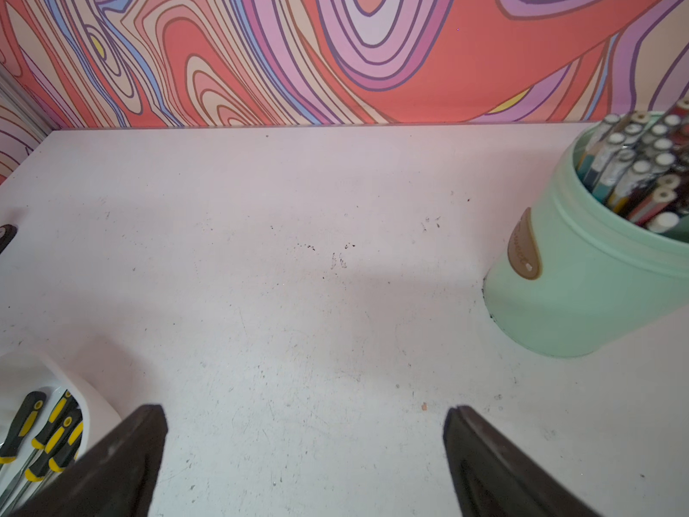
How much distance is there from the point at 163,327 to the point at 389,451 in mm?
277

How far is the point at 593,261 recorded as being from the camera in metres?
0.19

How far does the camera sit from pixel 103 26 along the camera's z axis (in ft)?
1.46

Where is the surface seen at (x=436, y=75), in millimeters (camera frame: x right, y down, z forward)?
(133, -256, 455)

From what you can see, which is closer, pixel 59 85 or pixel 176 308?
pixel 176 308

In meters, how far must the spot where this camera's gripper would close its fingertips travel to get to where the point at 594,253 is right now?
0.18

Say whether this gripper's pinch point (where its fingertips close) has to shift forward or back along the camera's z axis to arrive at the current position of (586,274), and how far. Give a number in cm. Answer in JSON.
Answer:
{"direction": "forward", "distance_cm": 10.4}

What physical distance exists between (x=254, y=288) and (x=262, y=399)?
122 mm

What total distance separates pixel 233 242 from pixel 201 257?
0.05m

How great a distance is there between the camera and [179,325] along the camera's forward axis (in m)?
0.33

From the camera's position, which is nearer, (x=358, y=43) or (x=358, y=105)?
(x=358, y=43)

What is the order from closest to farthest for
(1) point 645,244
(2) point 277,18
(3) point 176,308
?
(1) point 645,244 → (3) point 176,308 → (2) point 277,18

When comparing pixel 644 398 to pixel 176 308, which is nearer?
pixel 644 398

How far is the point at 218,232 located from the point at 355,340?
9.53 inches

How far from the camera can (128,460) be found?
7.0cm

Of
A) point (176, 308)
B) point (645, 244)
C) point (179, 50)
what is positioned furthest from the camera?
point (179, 50)

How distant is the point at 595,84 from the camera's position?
1.452ft

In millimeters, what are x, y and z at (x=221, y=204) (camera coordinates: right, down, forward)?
(-192, -78, 426)

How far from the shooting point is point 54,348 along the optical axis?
1.048 feet

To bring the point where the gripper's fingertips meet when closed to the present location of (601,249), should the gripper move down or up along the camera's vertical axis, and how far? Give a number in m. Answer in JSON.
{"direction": "up", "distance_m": 0.055}

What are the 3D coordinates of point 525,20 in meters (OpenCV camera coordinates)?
(0.225, -0.280, 0.396)

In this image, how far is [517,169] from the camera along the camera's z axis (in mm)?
415

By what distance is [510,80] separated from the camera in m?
0.45

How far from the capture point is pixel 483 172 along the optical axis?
0.42 metres

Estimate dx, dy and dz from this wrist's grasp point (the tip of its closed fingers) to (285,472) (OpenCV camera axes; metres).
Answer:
(-0.042, 0.124, 0.155)

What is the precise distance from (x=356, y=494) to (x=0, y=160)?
2.920ft

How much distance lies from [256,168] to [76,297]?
1.013 feet
